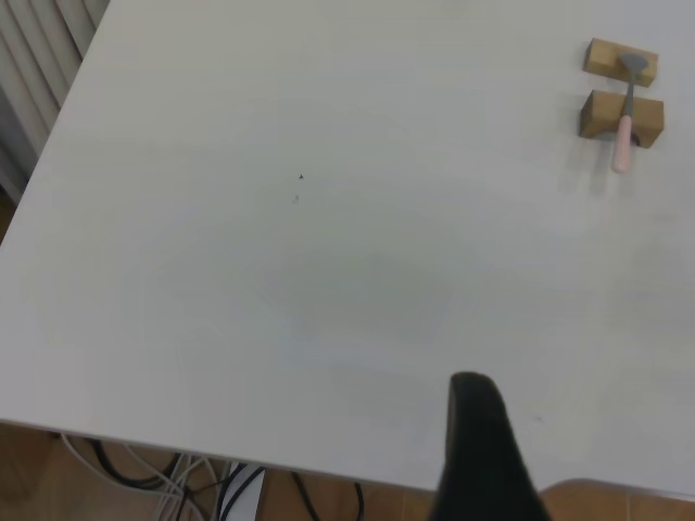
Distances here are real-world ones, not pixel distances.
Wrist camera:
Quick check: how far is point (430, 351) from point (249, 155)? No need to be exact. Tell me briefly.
It comes to 9 in.
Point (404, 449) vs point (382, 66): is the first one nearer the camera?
yep
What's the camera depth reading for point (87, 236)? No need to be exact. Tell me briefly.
The camera is 21 in from point (87, 236).
